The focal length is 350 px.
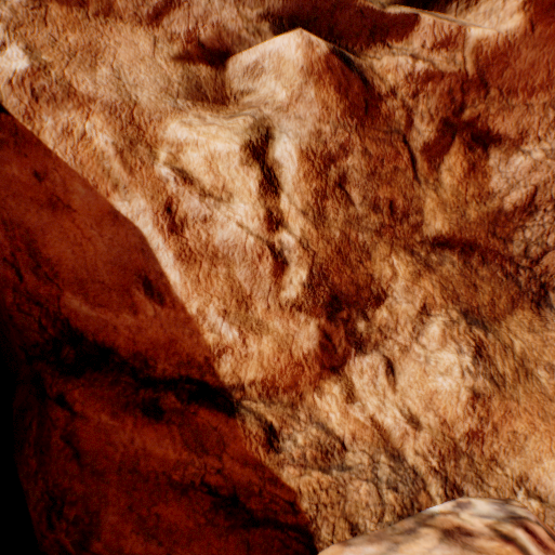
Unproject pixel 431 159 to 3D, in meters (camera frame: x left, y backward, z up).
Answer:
(-2.47, -5.71, 1.87)

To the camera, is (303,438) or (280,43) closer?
(303,438)

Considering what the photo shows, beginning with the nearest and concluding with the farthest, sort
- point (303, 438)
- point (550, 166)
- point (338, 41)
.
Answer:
point (303, 438), point (338, 41), point (550, 166)

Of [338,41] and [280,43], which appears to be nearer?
[280,43]

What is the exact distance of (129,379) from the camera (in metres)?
4.26

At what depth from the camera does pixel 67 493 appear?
363 cm

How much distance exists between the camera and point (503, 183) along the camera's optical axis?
19.4 feet

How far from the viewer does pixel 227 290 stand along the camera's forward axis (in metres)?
4.73

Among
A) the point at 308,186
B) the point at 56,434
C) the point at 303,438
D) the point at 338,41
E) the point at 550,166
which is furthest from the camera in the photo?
the point at 550,166

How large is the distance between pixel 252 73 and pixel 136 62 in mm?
1642

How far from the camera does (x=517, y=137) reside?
581 centimetres

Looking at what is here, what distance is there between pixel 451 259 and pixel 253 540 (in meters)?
5.07

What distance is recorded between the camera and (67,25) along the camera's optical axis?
16.2ft

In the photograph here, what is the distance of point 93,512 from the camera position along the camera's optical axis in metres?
3.69

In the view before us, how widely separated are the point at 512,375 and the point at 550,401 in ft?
2.74

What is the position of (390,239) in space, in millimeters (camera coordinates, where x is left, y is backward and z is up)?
(-1750, -5437, 571)

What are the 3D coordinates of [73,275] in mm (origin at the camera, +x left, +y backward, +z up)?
(2573, -4369, 14)

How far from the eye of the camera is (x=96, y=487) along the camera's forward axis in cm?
375

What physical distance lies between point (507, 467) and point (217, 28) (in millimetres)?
8004

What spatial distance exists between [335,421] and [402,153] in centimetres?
422

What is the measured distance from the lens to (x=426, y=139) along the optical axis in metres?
5.68

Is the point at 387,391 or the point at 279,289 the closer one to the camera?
the point at 279,289

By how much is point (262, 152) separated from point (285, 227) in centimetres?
112
